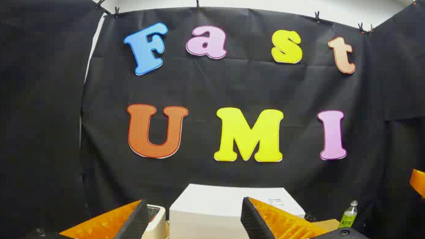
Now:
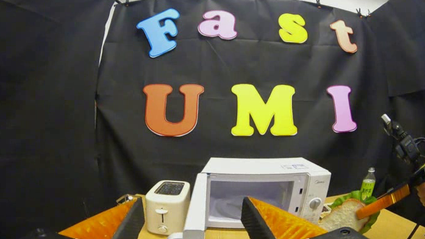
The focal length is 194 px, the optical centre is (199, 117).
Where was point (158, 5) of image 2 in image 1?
[147, 18]
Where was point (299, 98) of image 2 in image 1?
[287, 123]
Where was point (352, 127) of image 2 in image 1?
[341, 154]
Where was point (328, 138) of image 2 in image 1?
[315, 165]
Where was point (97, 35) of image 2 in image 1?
[83, 50]
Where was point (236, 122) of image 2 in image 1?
[219, 147]
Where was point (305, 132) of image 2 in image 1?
[291, 159]
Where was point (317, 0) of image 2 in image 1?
[316, 14]
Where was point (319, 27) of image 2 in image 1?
[316, 45]
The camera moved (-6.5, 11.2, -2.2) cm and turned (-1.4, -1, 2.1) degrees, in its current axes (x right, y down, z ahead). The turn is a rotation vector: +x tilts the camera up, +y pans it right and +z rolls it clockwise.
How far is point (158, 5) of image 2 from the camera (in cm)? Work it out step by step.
Same point in image 1: (147, 18)
Lens distortion: too large to triangulate
Depth ≈ 108.4 cm
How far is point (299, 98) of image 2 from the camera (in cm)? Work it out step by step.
Same point in image 1: (287, 123)
Lens distortion: too large to triangulate
Depth ≈ 95.5 cm
